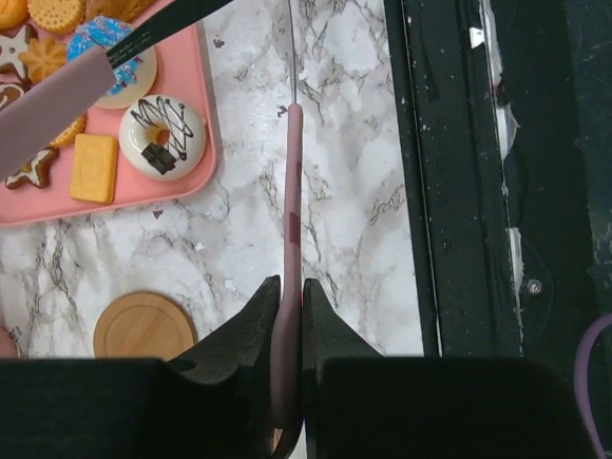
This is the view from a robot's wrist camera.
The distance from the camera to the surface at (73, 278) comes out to 36.1 centimetres.
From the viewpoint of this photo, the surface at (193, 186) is 34.7 centimetres away.
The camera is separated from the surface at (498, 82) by 32.8 centimetres.
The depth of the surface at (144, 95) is 34.1 centimetres.
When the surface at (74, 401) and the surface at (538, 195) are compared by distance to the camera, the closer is the surface at (74, 401).
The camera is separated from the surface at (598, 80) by 32.1 centimetres.
